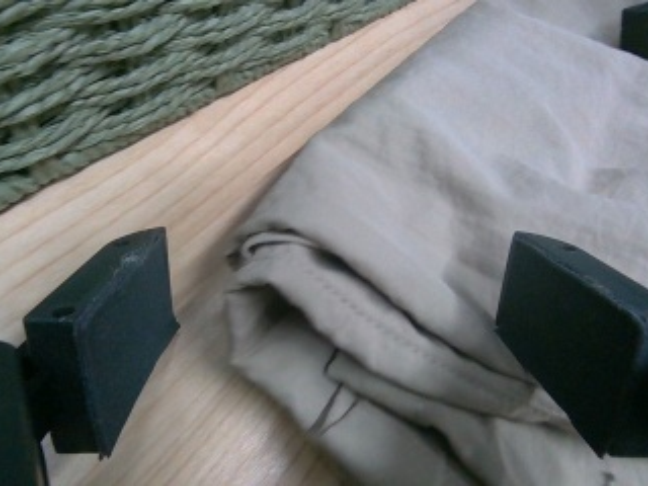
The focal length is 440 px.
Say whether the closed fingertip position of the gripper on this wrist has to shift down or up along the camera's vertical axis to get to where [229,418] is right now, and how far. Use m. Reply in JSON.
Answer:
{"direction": "down", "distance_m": 0.030}

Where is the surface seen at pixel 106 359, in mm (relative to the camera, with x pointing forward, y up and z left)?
(62, -17, 32)

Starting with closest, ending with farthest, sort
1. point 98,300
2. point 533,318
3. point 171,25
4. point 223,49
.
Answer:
point 98,300, point 533,318, point 171,25, point 223,49

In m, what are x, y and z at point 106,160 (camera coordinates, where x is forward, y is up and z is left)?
(0.113, 0.022, 0.058)

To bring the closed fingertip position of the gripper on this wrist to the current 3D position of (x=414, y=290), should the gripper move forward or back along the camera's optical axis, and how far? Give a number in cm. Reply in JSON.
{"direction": "back", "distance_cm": 3.0}

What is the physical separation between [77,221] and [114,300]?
0.165 ft

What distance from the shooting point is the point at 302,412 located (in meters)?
0.079

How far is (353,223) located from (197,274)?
43 millimetres

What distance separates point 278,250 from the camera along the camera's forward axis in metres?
0.082

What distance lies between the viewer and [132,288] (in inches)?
2.75

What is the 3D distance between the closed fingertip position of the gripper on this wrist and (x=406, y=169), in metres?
0.031

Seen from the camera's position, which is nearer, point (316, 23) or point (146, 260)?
point (146, 260)

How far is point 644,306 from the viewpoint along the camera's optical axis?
0.218 feet

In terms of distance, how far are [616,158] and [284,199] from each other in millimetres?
112

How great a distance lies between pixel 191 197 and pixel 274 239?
44 mm

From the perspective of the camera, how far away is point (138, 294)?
0.072m

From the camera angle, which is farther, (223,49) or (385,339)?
(223,49)

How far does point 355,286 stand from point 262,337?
0.020 metres

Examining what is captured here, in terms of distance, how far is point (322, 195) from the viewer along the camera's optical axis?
0.091 metres

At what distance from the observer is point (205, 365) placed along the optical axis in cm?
9.6

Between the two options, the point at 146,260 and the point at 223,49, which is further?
the point at 223,49

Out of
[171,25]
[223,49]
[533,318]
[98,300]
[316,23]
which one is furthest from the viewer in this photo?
[316,23]

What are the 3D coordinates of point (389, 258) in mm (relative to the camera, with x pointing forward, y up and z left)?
(86, -3, -12)

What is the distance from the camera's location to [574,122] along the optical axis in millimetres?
142

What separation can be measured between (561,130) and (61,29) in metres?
0.132

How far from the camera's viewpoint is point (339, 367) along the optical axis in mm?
80

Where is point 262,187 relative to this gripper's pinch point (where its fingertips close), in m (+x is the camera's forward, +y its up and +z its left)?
(0.011, 0.023, 0.020)
